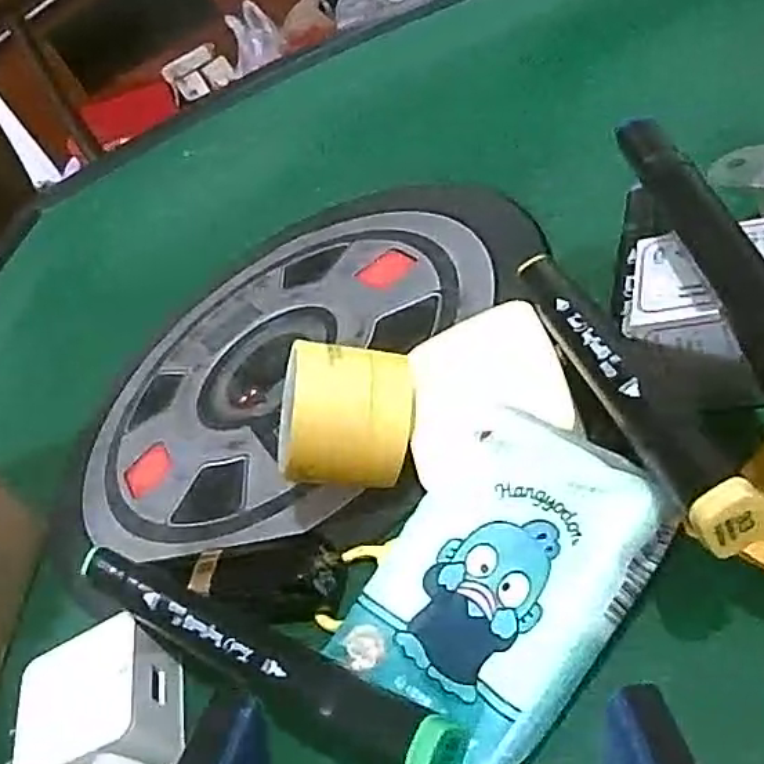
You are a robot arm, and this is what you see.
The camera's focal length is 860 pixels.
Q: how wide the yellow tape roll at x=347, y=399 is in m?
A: 0.034 m
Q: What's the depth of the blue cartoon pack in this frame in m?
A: 0.174 m
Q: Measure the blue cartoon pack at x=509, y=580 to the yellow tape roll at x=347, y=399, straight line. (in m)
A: 0.074 m
